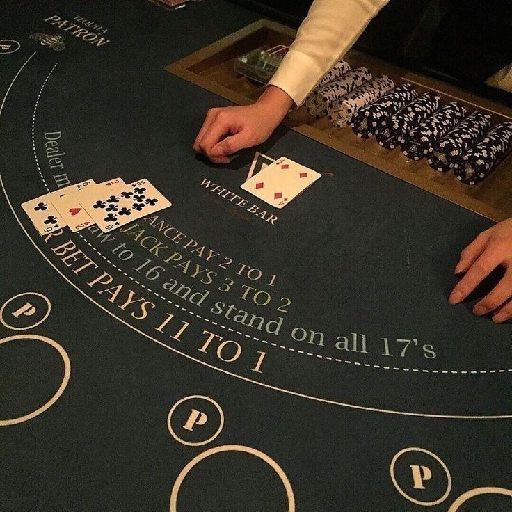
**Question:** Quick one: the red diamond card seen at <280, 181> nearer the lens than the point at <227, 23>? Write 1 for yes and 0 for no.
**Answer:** 1

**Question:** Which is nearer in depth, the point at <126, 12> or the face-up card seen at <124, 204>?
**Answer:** face-up card seen at <124, 204>

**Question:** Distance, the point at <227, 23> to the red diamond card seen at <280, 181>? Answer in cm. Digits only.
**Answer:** 44.6

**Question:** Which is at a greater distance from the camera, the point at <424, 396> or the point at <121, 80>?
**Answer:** point at <121, 80>

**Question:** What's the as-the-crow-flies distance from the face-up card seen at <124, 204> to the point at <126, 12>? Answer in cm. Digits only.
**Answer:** 52.2

